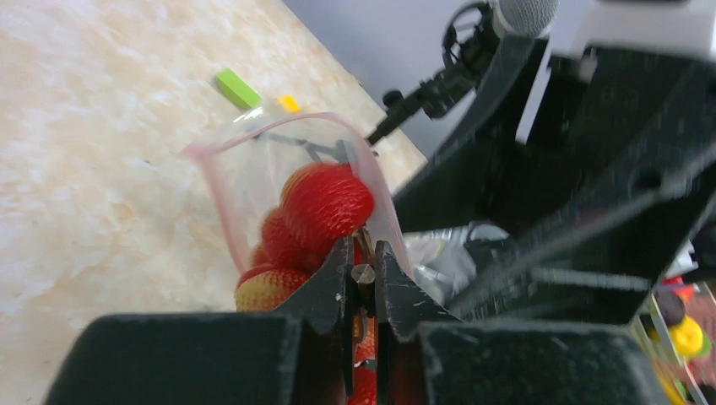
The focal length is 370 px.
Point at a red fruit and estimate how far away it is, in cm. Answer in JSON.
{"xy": [327, 197], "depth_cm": 15.5}
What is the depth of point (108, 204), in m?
0.316
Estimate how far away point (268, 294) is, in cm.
15.3
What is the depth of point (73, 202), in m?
0.301
